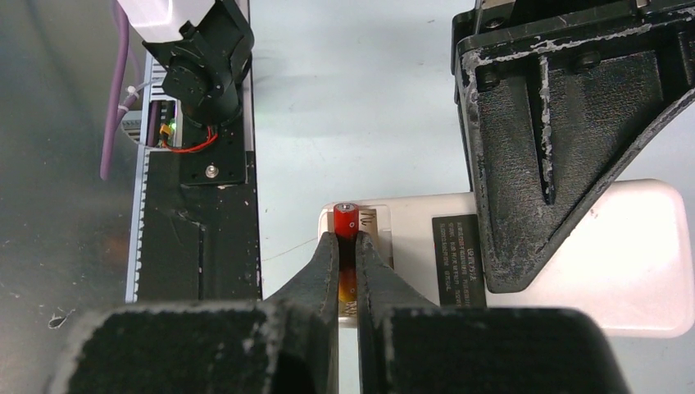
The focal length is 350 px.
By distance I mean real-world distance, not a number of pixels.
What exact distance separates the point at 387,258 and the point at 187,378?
113 millimetres

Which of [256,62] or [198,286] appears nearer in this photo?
[198,286]

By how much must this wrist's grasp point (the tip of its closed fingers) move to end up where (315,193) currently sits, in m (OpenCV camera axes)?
(-0.040, -0.023, 0.268)

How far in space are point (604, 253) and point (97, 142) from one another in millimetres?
476

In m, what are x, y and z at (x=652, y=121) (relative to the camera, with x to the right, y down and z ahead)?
(0.092, -0.024, 0.106)

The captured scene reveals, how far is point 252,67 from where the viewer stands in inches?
18.57

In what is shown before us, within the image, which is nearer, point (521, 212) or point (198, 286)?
point (521, 212)

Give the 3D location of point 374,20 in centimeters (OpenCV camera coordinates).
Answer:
(3.6, -27.1, 53.4)

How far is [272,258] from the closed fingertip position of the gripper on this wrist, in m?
0.252

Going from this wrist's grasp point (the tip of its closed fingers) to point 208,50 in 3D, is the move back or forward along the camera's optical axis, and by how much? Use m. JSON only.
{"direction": "forward", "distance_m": 0.151}

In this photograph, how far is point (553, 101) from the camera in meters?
0.116

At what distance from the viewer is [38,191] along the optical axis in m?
0.370

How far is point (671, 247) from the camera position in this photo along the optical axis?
0.375 feet

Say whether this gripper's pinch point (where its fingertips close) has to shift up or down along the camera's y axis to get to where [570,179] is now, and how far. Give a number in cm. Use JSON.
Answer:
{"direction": "up", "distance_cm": 2.3}

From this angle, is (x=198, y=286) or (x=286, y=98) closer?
(x=198, y=286)

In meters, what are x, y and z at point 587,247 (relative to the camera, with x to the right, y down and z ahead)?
(0.082, 0.017, 0.120)

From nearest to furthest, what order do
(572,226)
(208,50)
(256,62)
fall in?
(572,226) → (208,50) → (256,62)

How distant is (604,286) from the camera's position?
0.119 m

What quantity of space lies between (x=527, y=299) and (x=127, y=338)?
12.7 cm

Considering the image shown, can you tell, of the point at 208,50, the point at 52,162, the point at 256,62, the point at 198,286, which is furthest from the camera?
the point at 256,62

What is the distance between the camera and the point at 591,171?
11.4 centimetres

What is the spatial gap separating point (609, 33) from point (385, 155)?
0.349m

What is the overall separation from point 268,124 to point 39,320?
0.303 m

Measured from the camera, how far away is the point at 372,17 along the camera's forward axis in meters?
0.536

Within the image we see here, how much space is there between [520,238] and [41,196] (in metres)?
0.459

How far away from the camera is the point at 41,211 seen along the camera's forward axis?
0.363 metres

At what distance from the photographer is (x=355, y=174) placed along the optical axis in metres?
0.434
